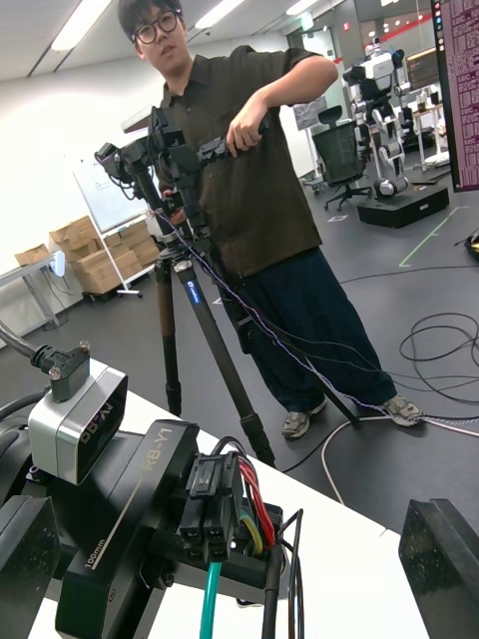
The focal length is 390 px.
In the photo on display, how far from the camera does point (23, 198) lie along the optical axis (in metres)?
4.491

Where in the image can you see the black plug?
[211, 510]

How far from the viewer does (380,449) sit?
59.88 inches

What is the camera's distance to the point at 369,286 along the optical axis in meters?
2.801

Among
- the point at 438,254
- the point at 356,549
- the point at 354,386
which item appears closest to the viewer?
the point at 356,549

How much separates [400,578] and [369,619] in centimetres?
5.7

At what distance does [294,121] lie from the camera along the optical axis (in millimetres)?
5371

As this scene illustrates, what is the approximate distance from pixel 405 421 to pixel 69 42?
195.17 inches

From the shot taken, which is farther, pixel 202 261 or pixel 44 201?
pixel 44 201

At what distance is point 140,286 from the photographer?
202.60 inches

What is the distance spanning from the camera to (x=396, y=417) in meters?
1.572

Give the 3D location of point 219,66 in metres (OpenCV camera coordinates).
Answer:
(-0.043, -0.733, 1.120)

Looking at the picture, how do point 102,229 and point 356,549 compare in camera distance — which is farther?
point 102,229

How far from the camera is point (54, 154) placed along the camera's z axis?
4678 millimetres

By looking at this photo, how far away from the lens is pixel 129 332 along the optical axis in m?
3.749

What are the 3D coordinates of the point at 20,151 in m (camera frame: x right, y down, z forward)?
(-2.449, -1.944, 4.456)

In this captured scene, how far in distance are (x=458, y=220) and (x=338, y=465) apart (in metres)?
2.699

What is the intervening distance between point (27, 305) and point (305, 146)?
4.306m
